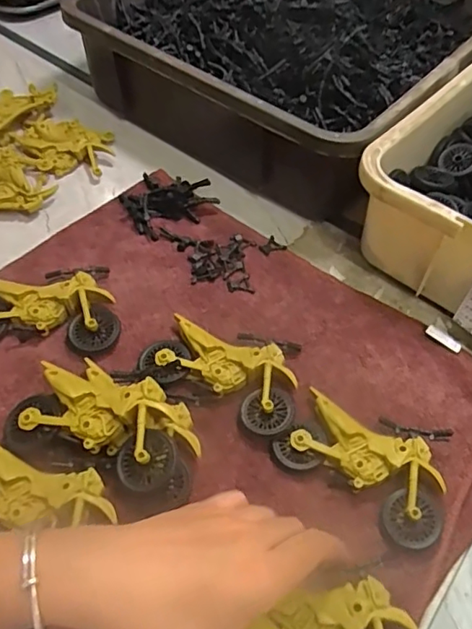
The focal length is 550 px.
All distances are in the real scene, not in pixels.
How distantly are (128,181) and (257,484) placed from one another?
0.312 meters

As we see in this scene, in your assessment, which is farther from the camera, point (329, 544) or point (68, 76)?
point (68, 76)

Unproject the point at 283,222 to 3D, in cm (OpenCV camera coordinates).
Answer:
(4.5, -8.7, 51.9)

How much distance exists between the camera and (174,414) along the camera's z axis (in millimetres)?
360

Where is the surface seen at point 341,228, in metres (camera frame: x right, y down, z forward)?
(0.100, -0.081, 0.517)

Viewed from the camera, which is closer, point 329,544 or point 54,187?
point 329,544

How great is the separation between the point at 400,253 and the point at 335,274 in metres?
0.063

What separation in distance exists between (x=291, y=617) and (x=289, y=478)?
8.6 centimetres

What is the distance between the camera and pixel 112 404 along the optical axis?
0.349 meters

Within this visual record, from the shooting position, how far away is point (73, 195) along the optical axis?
1.735 ft

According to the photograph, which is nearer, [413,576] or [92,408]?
[413,576]

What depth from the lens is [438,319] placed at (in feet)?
1.484

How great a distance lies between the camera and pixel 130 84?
551mm

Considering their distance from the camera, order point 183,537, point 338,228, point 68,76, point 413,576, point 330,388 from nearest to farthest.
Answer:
point 183,537, point 413,576, point 330,388, point 338,228, point 68,76

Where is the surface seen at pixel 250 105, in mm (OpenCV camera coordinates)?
(12, -171, 451)

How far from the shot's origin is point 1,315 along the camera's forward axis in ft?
1.365

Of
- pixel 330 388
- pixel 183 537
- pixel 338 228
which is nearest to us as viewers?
pixel 183 537

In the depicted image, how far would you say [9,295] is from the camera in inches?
16.61

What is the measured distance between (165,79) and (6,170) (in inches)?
6.66

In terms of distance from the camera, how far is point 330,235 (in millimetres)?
506

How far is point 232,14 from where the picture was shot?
55.0 centimetres

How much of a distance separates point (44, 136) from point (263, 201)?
0.231 m

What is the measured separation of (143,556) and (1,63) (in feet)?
2.079
